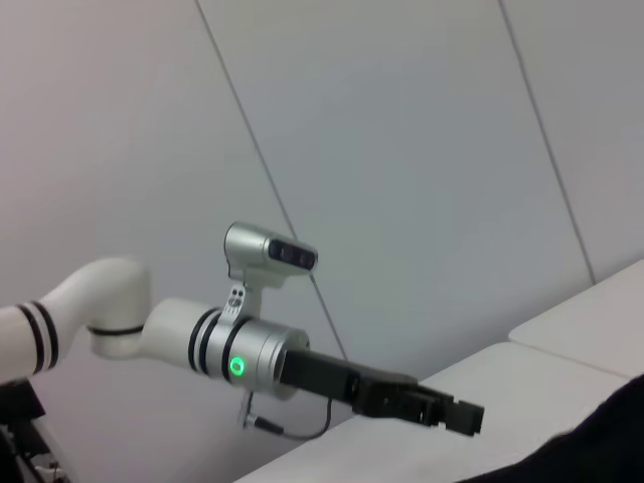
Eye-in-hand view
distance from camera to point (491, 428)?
25.8 inches.
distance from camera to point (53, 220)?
29.7 inches.
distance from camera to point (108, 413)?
31.5 inches.
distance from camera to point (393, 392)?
19.0 inches.
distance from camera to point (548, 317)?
34.3 inches.
